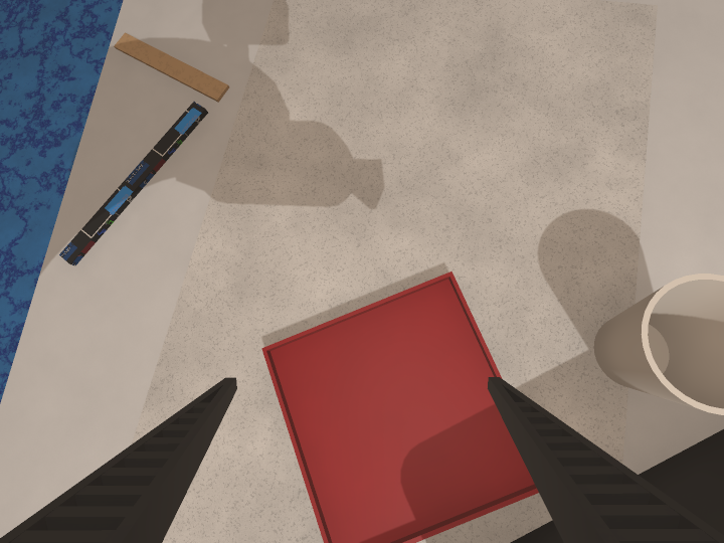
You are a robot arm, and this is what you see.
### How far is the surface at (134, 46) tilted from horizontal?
~0 degrees

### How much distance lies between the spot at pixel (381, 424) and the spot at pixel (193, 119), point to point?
~11.3 inches

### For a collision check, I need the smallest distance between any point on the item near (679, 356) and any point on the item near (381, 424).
~2.5 inches

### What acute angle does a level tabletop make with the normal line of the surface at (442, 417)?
~90 degrees

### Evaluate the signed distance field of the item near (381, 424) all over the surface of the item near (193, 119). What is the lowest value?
~6.7 inches

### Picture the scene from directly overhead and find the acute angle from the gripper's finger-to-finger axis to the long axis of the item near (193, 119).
~53 degrees

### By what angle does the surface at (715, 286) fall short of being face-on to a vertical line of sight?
~82 degrees

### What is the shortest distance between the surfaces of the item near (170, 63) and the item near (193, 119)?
~0.4 inches

